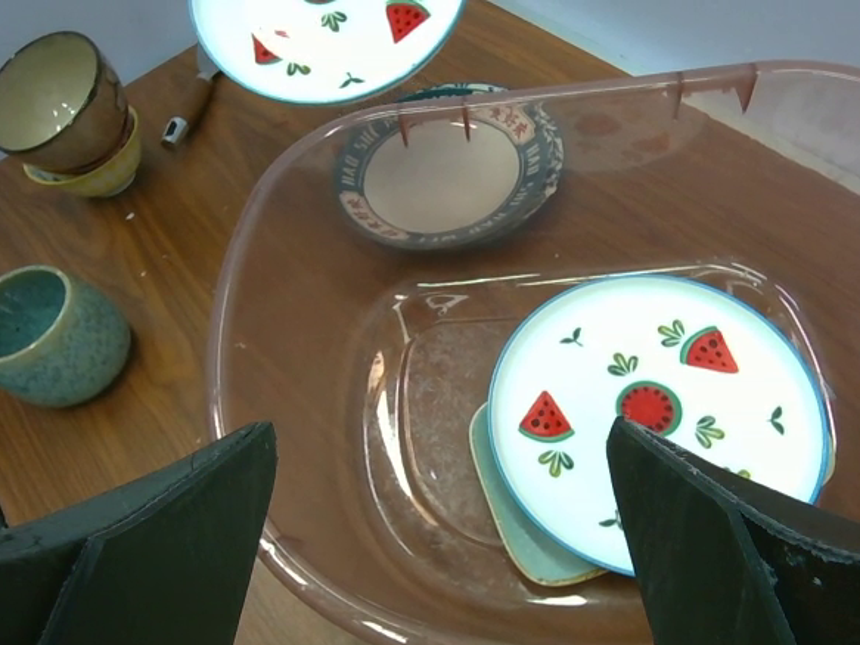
Query: In the camera's view, shifting the gripper which way, left or right, would widen the sideways gap to the grey-teal mug?
Result: right
Query: Is there more horizontal room between the grey-teal mug and the left edge of the photo than between it and the right edge?
Result: no
